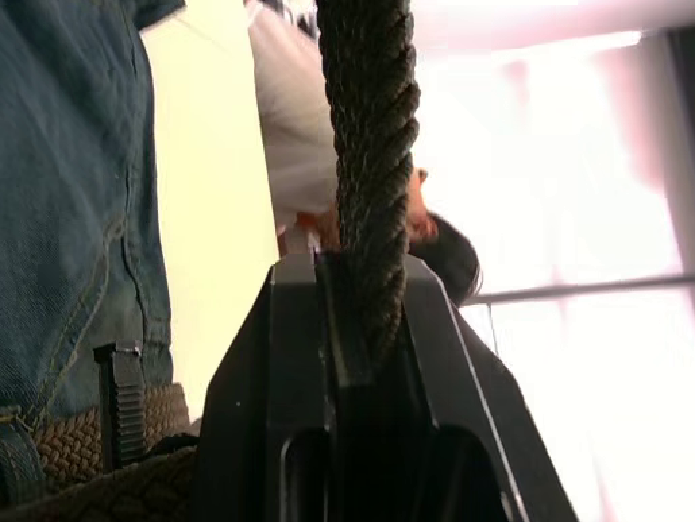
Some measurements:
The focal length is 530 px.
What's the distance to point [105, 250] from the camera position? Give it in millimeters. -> Approximately 250 mm.
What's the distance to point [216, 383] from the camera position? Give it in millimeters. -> Approximately 62 mm.
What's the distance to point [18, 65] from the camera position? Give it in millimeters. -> Approximately 204 mm.
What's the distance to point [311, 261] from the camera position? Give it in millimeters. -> Approximately 80 mm.
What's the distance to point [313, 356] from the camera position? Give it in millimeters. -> Approximately 62 mm.
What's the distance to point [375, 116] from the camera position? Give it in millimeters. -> Approximately 66 mm.
